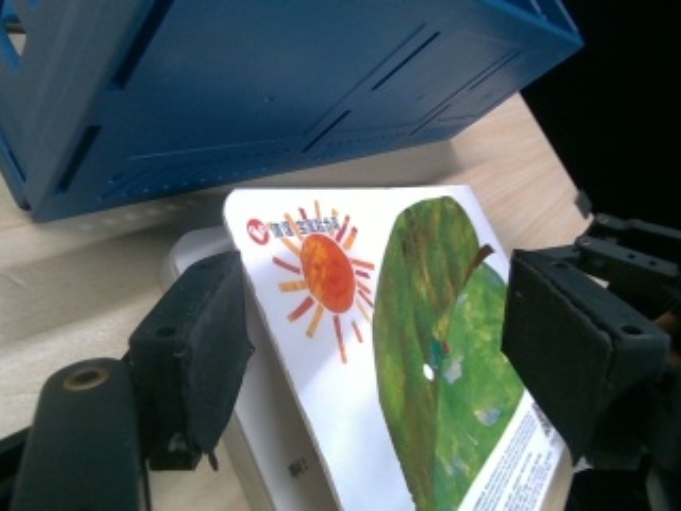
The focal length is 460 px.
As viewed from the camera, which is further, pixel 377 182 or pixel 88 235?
pixel 377 182

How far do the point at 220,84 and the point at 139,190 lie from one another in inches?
1.82

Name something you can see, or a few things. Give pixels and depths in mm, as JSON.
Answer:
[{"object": "blue file holder", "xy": [252, 96], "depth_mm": 107}, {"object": "book", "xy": [392, 320], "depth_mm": 155}]

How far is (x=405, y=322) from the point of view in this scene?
0.529 ft

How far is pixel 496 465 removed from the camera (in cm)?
16.6

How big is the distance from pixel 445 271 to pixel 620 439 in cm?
12.6

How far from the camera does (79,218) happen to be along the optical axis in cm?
12.1

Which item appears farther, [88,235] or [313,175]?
[313,175]

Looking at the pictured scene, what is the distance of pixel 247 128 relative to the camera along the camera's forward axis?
0.404 ft

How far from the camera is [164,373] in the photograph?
64mm

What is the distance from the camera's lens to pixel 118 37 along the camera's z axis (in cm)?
6.9

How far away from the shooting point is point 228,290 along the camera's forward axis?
0.088 meters

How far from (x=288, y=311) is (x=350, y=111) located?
75 millimetres

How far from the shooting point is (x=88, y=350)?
109 millimetres

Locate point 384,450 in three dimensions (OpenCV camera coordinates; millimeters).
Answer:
(11, 49, 117)

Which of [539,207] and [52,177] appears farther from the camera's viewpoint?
[539,207]

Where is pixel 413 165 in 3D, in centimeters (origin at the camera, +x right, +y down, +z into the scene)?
(4.0, -5.0, 25.6)

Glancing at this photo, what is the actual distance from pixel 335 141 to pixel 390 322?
71mm
